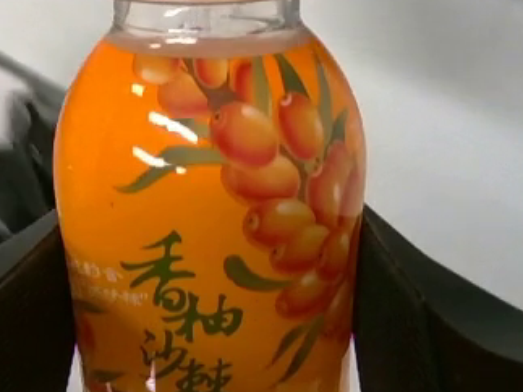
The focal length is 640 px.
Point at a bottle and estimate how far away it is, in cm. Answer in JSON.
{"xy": [211, 140], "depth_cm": 9.9}
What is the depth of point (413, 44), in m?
0.43
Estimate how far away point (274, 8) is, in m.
0.10
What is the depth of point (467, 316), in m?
0.08
